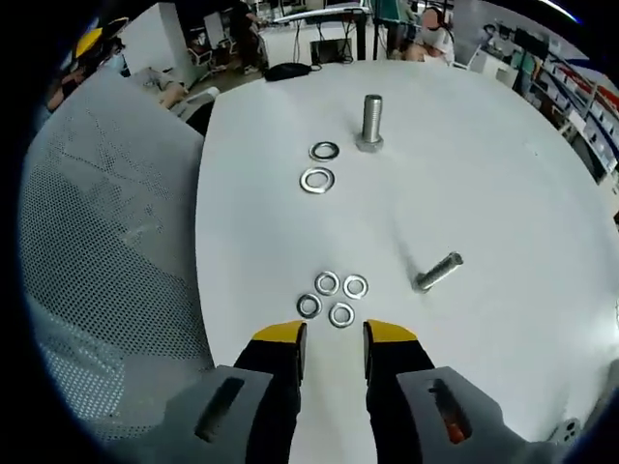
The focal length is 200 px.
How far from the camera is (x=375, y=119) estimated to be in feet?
0.633

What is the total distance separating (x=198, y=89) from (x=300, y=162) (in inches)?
171.80

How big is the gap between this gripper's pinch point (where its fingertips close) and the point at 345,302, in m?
0.026

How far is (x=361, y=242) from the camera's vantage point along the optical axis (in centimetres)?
17.5

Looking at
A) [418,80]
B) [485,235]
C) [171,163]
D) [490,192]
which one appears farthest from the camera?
[418,80]

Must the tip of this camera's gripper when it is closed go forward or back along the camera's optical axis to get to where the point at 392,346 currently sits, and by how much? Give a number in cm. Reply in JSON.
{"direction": "back", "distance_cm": 4.9}

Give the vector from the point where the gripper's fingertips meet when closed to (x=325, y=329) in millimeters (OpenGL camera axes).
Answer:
(-10, -18, -16)

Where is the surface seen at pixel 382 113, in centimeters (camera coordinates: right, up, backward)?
(9.0, 18.4, -27.1)

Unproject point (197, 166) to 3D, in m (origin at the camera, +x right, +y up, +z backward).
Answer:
(-0.208, 0.108, -0.279)

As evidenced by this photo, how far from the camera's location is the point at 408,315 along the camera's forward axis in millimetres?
143

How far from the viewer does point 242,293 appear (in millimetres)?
161

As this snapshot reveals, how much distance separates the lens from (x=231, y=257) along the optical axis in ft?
0.584

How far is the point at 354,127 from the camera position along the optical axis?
0.255m

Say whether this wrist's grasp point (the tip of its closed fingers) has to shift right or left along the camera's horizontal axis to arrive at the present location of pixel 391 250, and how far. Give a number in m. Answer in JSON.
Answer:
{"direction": "right", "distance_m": 0.046}

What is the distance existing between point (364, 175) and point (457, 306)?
0.525 feet

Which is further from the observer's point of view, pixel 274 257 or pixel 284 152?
pixel 284 152

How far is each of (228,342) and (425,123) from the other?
1.219 feet

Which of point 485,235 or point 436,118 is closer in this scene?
point 485,235

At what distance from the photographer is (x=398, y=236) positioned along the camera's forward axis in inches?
6.88

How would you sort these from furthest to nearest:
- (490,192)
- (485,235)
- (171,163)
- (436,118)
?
(436,118), (171,163), (490,192), (485,235)

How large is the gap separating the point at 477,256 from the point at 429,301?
7.1 cm

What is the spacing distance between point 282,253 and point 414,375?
0.467 feet

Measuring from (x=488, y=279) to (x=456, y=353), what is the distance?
77 mm

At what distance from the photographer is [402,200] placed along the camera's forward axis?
0.630ft

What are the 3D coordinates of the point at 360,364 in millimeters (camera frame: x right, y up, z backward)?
(27, -99, -128)

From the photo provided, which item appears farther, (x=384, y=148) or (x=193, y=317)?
(x=384, y=148)

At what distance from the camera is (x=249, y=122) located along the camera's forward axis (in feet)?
0.952
